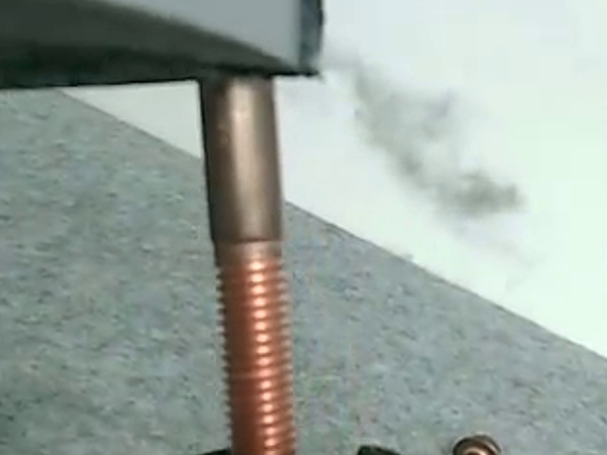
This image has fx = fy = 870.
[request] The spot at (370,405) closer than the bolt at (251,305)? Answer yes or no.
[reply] No
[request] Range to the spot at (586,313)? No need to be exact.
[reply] 47cm
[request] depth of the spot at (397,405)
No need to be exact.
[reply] 38cm
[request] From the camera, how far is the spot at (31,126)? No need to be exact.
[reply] 59cm
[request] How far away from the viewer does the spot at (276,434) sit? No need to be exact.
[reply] 12cm
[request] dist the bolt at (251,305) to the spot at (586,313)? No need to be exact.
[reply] 39cm
